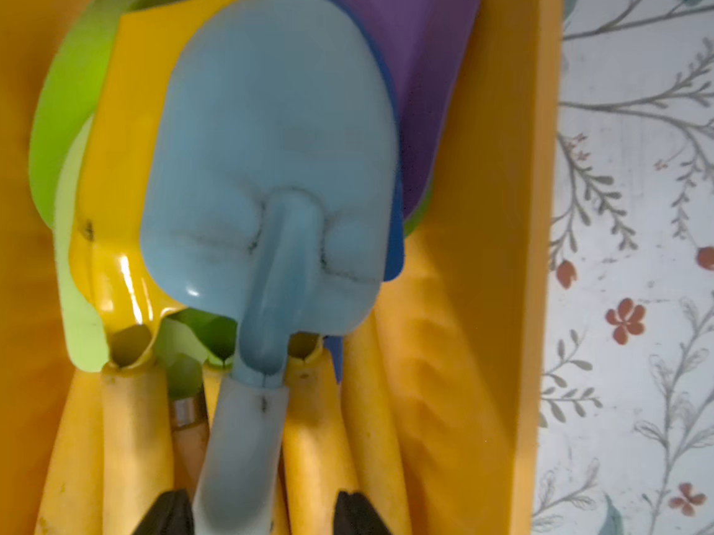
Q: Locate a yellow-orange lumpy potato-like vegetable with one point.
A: No yellow-orange lumpy potato-like vegetable visible
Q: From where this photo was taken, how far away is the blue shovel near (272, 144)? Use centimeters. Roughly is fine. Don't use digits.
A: Eleven centimetres
